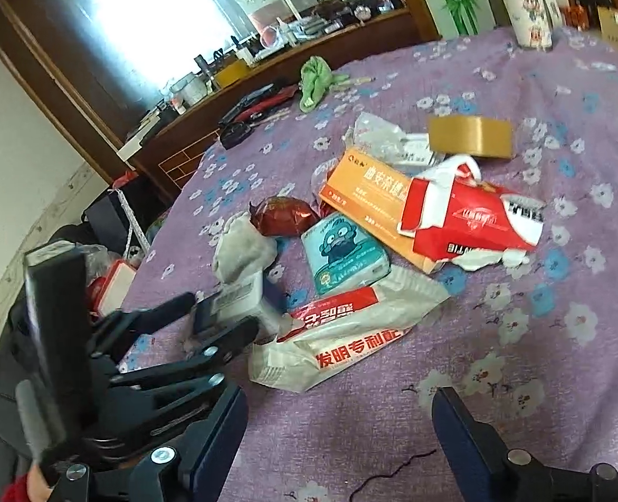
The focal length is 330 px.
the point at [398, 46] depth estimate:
73.3 cm
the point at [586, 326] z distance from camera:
12.7 cm
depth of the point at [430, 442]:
13.5 cm
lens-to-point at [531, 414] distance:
11.7 cm
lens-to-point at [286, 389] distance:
20.3 cm
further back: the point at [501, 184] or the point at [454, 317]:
The point at [501, 184]
